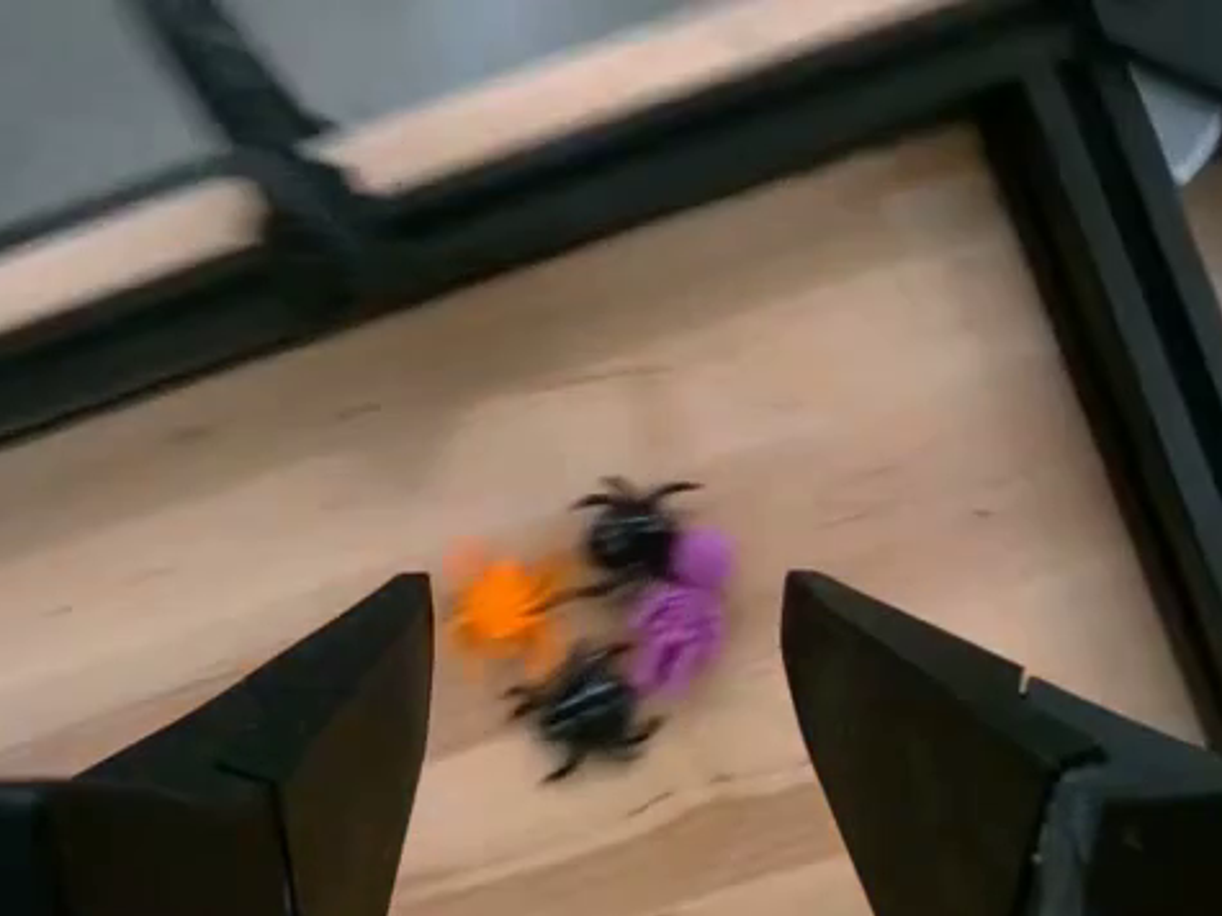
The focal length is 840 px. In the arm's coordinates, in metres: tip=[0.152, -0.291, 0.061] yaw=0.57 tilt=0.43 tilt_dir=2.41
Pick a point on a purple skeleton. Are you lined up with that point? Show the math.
Purple skeleton: at (675, 626)
Where the gripper would land: (628, 567)
Error right in the picture ≈ 0.010 m
Error up in the picture ≈ -0.012 m
Picture right, in the arm's axes = (cos(yaw), sin(yaw)) = (cos(0.57), sin(0.57)) = (0.842, 0.540)
Picture up, in the arm's axes = (-sin(yaw), cos(yaw)) = (-0.540, 0.842)
Move = error right × picture right + error up × picture up = 0.010 × (0.842, 0.540) + (-0.012) × (-0.540, 0.842) = (0.015, -0.005) m
New position = tip + move = (0.152, -0.291) + (0.015, -0.005) = (0.167, -0.296) m
Distance to move = √(0.015² + (-0.005)²) = 0.016 m
Lined up (within 0.02 m)? 0.016 < 0.02, so yes
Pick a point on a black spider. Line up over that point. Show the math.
Black spider: at (585, 703)
Where the gripper would land: (628, 567)
Error right in the picture ≈ -0.009 m
Error up in the picture ≈ -0.029 m
Picture right, in the arm's axes = (cos(yaw), sin(yaw)) = (cos(0.57), sin(0.57)) = (0.842, 0.540)
Picture up, in the arm's axes = (-sin(yaw), cos(yaw)) = (-0.540, 0.842)
Move = error right × picture right + error up × picture up = -0.009 × (0.842, 0.540) + (-0.029) × (-0.540, 0.842) = (0.008, -0.029) m
New position = tip + move = (0.152, -0.291) + (0.008, -0.029) = (0.160, -0.320) m
Distance to move = √(0.008² + (-0.029)²) = 0.030 m
Lined up to begin with (within 0.02 m)? 0.030 ≥ 0.02, so no
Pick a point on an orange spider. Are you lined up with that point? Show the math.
Orange spider: at (505, 593)
Where the gripper would land: (628, 567)
Error right in the picture ≈ -0.026 m
Error up in the picture ≈ -0.006 m
Picture right, in the arm's axes = (cos(yaw), sin(yaw)) = (cos(0.57), sin(0.57)) = (0.842, 0.540)
Picture up, in the arm's axes = (-sin(yaw), cos(yaw)) = (-0.540, 0.842)
Move = error right × picture right + error up × picture up = -0.026 × (0.842, 0.540) + (-0.006) × (-0.540, 0.842) = (-0.019, -0.019) m
New position = tip + move = (0.152, -0.291) + (-0.019, -0.019) = (0.133, -0.310) m
Distance to move = √((-0.019)² + (-0.019)²) = 0.027 m
Lined up (within 0.02 m)? 0.027 ≥ 0.02, so no
